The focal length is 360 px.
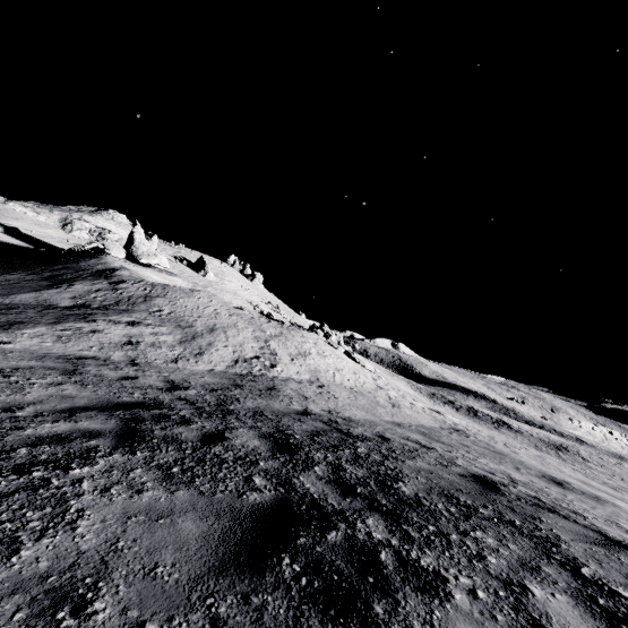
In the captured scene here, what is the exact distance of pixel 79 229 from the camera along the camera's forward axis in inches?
1590

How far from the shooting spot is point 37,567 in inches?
79.1

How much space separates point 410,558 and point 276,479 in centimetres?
161

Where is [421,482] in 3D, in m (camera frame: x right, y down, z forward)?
(1.42, 2.25, 5.01)

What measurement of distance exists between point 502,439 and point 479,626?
1716 cm

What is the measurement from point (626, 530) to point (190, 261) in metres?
57.8

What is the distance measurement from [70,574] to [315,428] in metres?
5.33

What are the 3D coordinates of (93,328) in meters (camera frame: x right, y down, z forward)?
(-7.10, 0.47, 11.26)

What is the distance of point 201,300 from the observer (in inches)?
778

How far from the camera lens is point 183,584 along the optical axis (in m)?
2.13

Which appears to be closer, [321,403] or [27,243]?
[321,403]

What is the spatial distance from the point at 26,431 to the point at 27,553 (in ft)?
8.10

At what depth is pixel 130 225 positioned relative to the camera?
166 feet

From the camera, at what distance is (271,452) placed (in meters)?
5.02

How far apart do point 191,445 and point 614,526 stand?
586cm

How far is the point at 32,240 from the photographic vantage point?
31.1 m

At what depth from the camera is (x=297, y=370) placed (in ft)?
50.1

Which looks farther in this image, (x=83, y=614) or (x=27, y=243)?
(x=27, y=243)

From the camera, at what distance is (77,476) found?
317 cm

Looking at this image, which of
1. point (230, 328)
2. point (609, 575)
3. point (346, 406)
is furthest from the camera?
point (230, 328)

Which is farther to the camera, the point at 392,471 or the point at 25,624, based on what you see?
the point at 392,471

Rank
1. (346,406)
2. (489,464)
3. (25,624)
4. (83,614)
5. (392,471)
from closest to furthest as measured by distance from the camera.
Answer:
(25,624), (83,614), (392,471), (489,464), (346,406)

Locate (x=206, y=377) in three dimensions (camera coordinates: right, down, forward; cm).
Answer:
(-316, 184, 1046)
